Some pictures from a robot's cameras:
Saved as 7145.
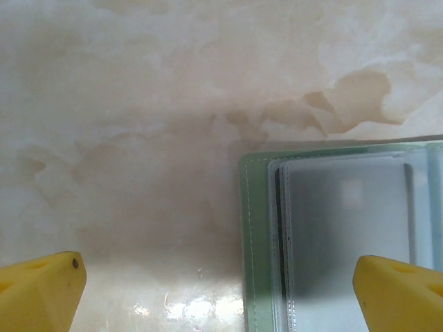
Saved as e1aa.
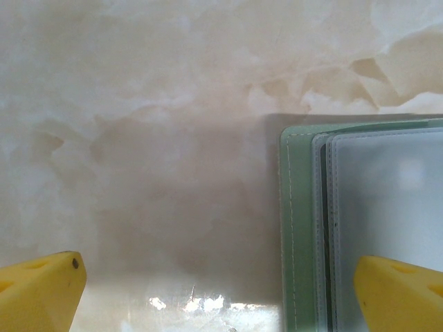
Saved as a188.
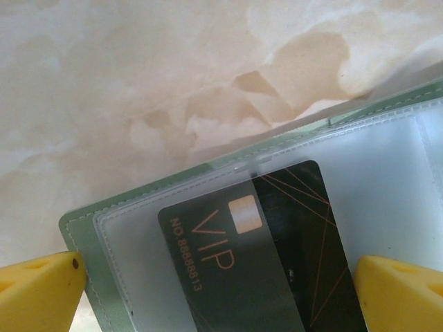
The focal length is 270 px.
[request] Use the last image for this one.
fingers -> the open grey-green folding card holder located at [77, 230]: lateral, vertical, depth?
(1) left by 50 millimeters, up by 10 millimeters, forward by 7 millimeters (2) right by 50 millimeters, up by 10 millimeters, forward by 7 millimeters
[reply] 1
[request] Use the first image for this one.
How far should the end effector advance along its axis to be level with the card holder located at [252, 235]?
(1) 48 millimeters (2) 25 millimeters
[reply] 2
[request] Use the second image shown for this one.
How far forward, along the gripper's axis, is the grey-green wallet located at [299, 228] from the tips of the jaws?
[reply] 13 millimeters
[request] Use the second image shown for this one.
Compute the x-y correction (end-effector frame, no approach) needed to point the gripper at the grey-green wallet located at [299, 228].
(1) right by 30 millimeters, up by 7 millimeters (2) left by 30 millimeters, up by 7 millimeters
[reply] 1
